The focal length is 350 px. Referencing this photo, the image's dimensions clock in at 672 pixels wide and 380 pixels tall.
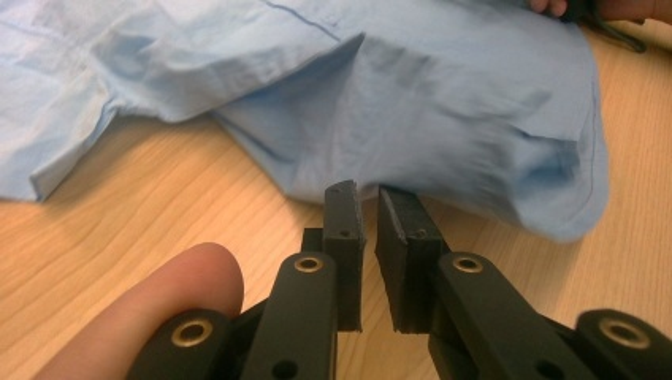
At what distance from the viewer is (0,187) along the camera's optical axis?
0.488ft

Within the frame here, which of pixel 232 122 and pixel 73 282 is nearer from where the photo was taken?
pixel 73 282

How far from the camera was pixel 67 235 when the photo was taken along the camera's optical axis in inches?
5.56

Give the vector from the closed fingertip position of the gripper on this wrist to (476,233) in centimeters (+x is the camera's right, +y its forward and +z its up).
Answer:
(6.0, 5.7, -1.4)

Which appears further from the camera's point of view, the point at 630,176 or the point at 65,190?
the point at 630,176

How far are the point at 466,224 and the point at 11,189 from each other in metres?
0.209

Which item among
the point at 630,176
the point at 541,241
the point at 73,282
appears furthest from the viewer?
the point at 630,176

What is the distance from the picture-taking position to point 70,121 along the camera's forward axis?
0.565 feet

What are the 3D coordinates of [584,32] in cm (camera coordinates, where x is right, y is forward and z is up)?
(22.6, 31.1, 14.4)

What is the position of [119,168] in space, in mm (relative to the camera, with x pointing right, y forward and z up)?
(-103, 163, 10)

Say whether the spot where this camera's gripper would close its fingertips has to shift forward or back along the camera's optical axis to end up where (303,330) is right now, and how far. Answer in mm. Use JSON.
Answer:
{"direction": "back", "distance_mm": 59}

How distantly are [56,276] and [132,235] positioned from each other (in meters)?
0.029

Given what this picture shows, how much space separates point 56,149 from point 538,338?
0.667 ft

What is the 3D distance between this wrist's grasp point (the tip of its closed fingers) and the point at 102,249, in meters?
0.110

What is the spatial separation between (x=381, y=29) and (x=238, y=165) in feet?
0.532

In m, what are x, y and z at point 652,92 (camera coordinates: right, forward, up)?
(0.246, 0.266, 0.076)

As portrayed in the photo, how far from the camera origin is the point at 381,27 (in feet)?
0.855

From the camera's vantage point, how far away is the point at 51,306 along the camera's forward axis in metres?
0.125

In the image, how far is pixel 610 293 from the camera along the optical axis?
16.1 centimetres

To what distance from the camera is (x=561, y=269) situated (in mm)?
165

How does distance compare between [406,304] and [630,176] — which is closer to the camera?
[406,304]

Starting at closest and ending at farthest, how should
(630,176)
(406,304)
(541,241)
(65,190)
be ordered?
(406,304)
(65,190)
(541,241)
(630,176)

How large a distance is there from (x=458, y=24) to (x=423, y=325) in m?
0.279

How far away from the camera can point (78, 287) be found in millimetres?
130

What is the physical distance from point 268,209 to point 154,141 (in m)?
0.071

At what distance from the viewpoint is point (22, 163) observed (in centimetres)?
15.7

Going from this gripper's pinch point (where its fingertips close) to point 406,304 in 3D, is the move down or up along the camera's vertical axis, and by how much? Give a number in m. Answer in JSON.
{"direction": "down", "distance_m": 0.019}
